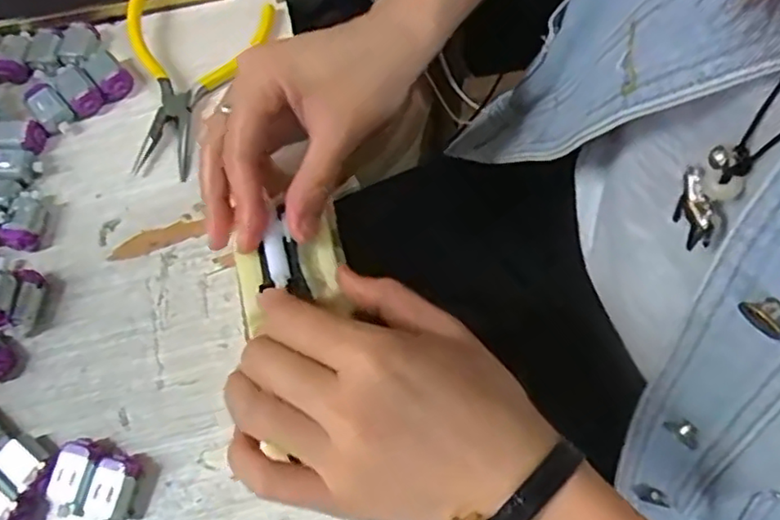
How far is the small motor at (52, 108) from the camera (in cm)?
38.0
